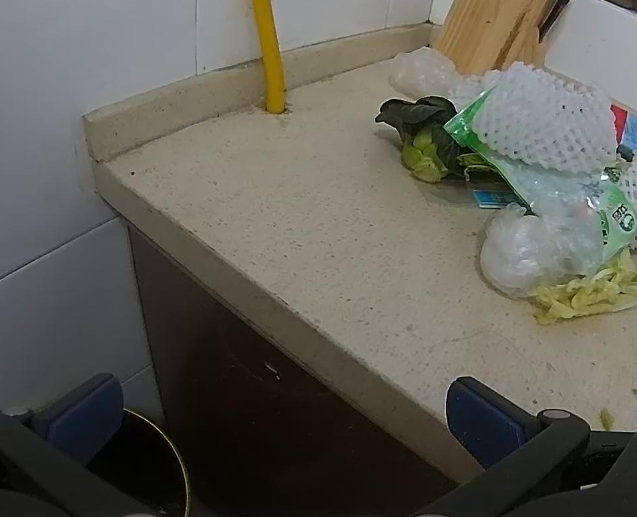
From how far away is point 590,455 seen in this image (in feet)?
0.277

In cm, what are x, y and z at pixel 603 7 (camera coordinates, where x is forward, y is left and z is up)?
(52.8, -38.5, 33.2)

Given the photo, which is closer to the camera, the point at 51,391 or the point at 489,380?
the point at 489,380

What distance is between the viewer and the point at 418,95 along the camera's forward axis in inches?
21.01

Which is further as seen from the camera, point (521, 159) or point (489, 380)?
point (521, 159)

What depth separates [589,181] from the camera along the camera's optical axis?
0.343 meters

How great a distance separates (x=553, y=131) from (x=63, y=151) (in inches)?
14.92

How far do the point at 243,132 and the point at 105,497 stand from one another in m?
0.409

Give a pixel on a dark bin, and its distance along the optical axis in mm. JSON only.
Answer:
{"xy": [147, 462], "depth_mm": 544}

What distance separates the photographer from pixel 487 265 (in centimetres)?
32.0

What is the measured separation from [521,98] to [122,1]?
0.307m

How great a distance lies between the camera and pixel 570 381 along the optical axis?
26.9 cm

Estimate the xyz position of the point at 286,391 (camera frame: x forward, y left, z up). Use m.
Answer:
(0.398, 0.025, -0.108)

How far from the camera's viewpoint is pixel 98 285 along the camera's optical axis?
1.537ft

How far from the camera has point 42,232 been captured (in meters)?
0.385

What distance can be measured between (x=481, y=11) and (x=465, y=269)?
0.394m

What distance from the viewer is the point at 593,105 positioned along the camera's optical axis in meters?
0.307

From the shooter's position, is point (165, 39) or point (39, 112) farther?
point (165, 39)
